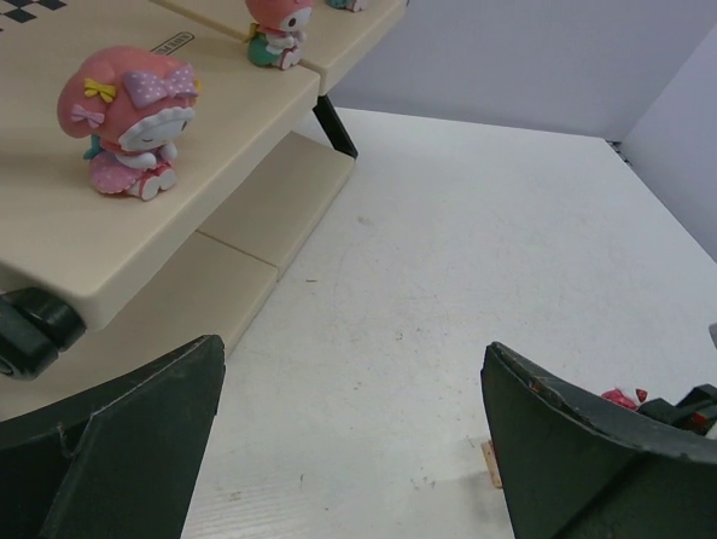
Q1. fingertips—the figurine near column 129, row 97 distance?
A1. around 12.2 centimetres

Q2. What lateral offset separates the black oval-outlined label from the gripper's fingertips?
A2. left: 12.1 centimetres

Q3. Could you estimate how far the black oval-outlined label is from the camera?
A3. around 30.4 centimetres

